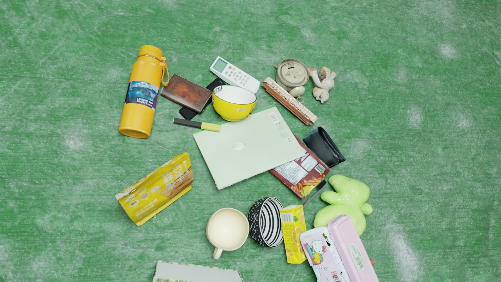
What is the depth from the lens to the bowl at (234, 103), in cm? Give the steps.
Edges: (212, 103), (256, 103)
Real size across the view ≈ 11.5 cm
Size in the image = 256 - 212 = 44 px
Focal length ≈ 360 px
Distance from the camera = focal length · real size / size in the image = 360 · 11.5 / 44 = 94.1 cm
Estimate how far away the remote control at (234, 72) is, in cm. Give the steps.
Edges: (212, 63), (257, 91)
Real size across the view ≈ 14.7 cm
Size in the image = √((257 - 212)² + (91 - 63)²) = 53 px
Distance from the camera = focal length · real size / size in the image = 360 · 14.7 / 53 = 99.8 cm
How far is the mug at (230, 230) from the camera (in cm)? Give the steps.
Edges: (218, 209), (218, 258)
Real size across the view ≈ 11.7 cm
Size in the image = 258 - 209 = 49 px
Distance from the camera = focal length · real size / size in the image = 360 · 11.7 / 49 = 86.0 cm
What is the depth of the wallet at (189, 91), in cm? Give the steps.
Edges: (163, 87), (205, 107)
Real size across the view ≈ 12.3 cm
Size in the image = √((205 - 163)² + (107 - 87)²) = 47 px
Distance from the camera = focal length · real size / size in the image = 360 · 12.3 / 47 = 94.2 cm
